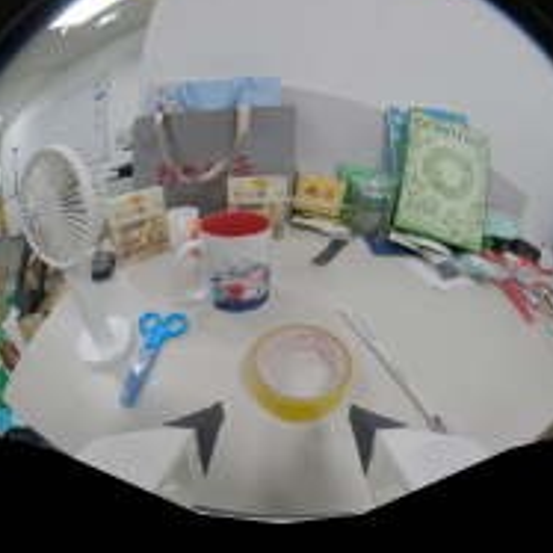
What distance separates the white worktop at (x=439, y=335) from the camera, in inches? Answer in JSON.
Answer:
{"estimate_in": 10.5}
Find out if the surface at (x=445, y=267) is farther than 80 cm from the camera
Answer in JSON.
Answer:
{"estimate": false}
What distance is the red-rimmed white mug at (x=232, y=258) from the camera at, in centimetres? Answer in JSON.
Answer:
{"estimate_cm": 25.8}
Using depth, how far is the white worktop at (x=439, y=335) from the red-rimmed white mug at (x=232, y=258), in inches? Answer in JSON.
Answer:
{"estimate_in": 10.2}
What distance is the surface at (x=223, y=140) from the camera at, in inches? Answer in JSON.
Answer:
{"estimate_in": 15.4}
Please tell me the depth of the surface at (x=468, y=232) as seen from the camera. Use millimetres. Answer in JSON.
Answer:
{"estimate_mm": 416}
